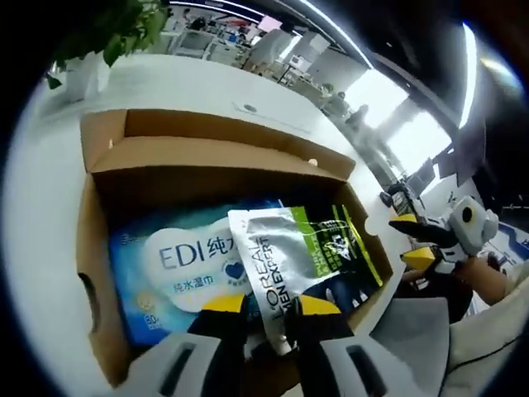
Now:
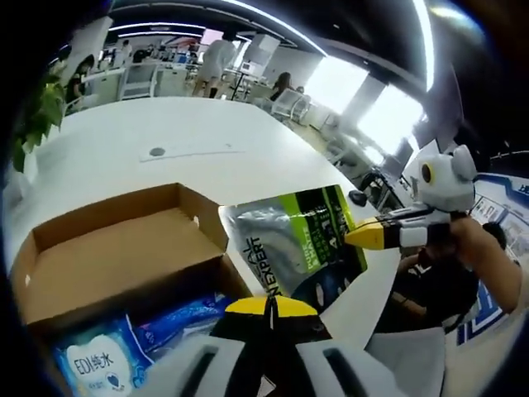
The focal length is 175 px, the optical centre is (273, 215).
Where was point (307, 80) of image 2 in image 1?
[348, 87]
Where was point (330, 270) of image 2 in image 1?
moved
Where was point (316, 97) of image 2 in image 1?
[353, 105]
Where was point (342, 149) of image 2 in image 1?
[370, 160]
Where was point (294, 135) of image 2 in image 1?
[339, 132]
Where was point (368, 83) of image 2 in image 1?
[406, 104]
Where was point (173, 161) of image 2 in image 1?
[264, 120]
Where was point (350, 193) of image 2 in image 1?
[381, 193]
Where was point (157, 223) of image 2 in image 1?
[278, 154]
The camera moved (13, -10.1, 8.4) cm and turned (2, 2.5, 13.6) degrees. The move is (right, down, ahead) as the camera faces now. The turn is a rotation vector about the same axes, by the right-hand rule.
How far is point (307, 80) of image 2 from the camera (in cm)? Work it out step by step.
In image 1: (348, 87)
Lens distortion: too large to triangulate
Depth by eye ≈ 378.8 cm
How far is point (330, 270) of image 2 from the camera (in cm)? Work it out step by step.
In image 1: it moved, so can't triangulate
Depth by eye ≈ 17.4 cm
